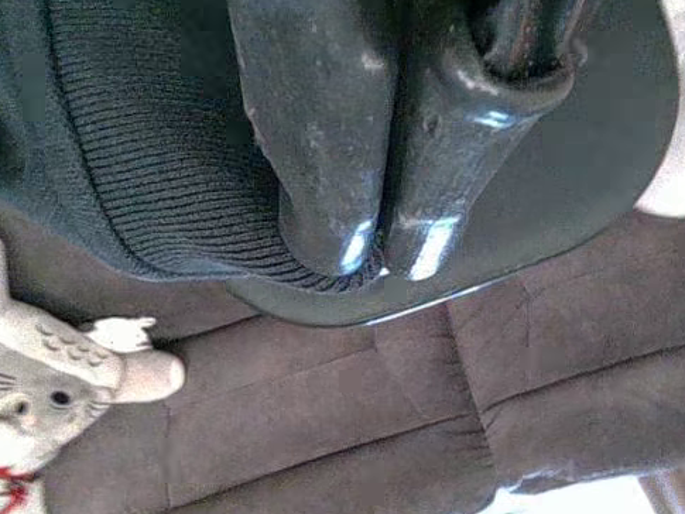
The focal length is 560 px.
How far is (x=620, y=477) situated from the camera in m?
1.001

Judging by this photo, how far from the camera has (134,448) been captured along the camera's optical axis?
3.345 feet

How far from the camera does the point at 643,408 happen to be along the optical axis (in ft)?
3.207

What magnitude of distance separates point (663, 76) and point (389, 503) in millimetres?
841

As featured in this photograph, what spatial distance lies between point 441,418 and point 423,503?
0.158 meters

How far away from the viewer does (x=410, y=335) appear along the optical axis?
103.2 centimetres

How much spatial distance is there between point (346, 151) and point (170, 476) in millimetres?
1089

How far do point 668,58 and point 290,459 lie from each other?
861mm

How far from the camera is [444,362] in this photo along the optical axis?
103.7 centimetres

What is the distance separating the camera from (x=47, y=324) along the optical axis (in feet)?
2.669

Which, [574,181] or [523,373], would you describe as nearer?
[574,181]

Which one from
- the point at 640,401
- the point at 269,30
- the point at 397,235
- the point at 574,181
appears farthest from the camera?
the point at 640,401

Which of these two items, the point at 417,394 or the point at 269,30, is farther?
the point at 417,394

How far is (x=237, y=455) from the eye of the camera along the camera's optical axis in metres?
1.019

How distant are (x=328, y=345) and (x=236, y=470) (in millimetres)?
286

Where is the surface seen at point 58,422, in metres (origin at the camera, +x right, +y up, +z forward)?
(-0.417, -0.245, 0.834)

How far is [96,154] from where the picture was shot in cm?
9.8

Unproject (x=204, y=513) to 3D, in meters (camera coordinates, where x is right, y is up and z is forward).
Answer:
(-0.253, -0.469, 1.021)

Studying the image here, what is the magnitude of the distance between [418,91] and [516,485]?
1.111 meters

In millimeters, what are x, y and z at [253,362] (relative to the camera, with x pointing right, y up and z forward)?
(-160, -189, 1020)

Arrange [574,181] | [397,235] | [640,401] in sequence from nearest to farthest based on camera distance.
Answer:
[397,235], [574,181], [640,401]

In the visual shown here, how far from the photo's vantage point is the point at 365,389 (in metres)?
1.021

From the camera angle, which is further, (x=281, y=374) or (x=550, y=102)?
(x=281, y=374)
